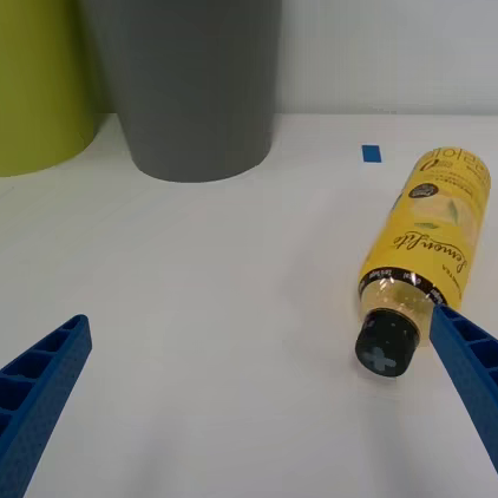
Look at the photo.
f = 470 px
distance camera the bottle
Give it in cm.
28.0
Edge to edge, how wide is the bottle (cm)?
5.9
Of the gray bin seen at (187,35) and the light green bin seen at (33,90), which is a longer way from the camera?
light green bin
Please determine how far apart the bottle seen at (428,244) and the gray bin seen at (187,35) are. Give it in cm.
24.1
